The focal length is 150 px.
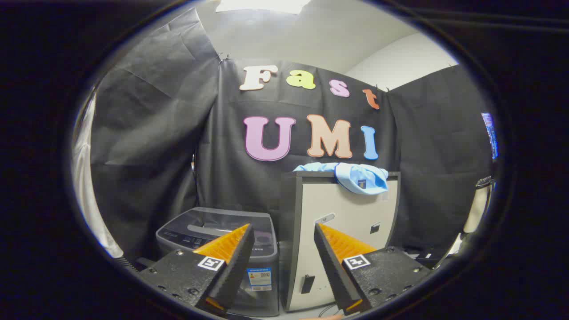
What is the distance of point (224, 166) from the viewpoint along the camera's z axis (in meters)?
0.790

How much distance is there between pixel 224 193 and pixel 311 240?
0.618 m

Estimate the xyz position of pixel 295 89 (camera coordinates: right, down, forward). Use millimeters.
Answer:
(63, -642, 925)

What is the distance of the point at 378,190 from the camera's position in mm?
328

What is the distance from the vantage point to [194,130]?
678mm

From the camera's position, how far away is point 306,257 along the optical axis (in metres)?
0.327

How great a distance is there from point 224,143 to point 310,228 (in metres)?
0.717

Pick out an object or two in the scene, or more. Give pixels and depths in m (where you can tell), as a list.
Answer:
- see-through lid (222, 218)
- washing machine (262, 258): 0.312 m
- tall pale cabinet (351, 209): 0.351 m

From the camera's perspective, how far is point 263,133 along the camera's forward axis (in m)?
0.839

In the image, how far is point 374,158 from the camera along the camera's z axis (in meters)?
0.975

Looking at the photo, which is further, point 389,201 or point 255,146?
point 255,146

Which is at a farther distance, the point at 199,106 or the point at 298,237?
the point at 199,106

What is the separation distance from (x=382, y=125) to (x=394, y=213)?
40.69 inches

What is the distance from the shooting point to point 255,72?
0.887m

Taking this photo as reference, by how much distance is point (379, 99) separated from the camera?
112.6cm

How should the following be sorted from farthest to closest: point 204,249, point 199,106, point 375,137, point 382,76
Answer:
1. point 382,76
2. point 375,137
3. point 199,106
4. point 204,249

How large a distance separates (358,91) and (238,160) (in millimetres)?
1246

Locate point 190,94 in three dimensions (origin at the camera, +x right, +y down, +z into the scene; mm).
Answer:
(-562, -478, 610)
